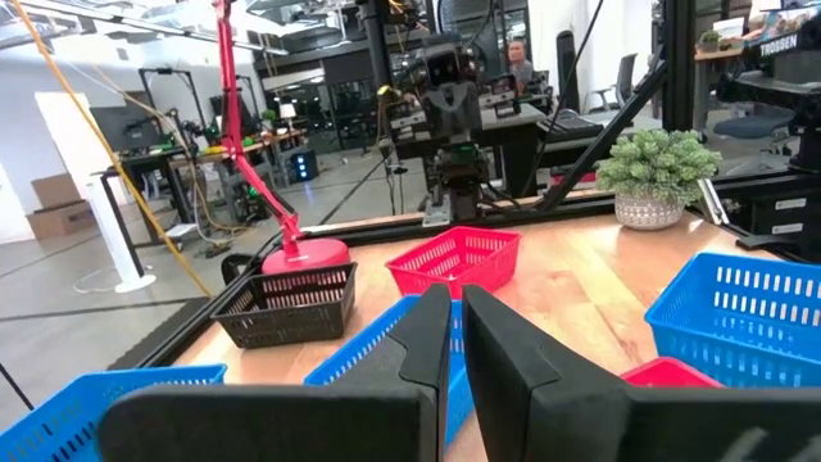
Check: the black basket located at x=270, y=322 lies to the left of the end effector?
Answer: Yes.
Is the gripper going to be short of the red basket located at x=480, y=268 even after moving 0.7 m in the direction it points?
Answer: No.
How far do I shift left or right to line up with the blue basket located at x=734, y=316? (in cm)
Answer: Right: 29.2 cm.
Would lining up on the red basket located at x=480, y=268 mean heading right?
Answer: Yes.
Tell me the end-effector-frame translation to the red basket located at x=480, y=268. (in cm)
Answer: Right: 6.6 cm, down: 14.7 cm, forward: 34.7 cm.
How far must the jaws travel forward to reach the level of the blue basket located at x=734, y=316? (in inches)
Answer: 9.6 in.
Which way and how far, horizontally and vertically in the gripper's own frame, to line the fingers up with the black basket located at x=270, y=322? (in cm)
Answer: Left: 17.3 cm, down: 19.5 cm.
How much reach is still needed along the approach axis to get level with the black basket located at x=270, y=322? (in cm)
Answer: 30.7 cm.
